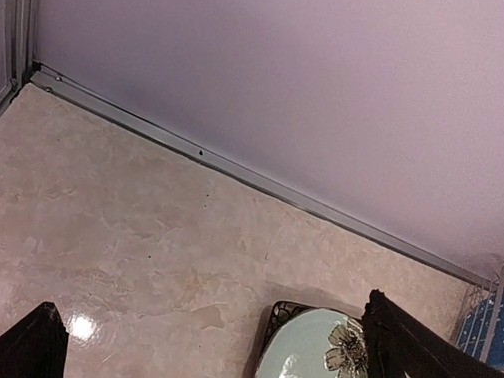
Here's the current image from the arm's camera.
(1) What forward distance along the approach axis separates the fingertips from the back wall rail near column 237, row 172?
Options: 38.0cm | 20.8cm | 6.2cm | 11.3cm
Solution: 38.0cm
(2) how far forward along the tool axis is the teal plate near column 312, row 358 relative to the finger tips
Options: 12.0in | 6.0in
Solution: 6.0in
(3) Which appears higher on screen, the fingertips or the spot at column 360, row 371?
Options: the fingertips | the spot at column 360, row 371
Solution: the fingertips
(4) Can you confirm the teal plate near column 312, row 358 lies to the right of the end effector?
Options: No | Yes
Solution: Yes
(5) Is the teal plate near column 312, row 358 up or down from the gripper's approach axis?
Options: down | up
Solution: down
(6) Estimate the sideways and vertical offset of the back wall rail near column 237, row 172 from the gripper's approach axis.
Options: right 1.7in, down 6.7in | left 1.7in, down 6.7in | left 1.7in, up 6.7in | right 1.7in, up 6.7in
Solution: right 1.7in, down 6.7in
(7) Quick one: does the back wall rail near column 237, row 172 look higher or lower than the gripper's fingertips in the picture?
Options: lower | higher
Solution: higher
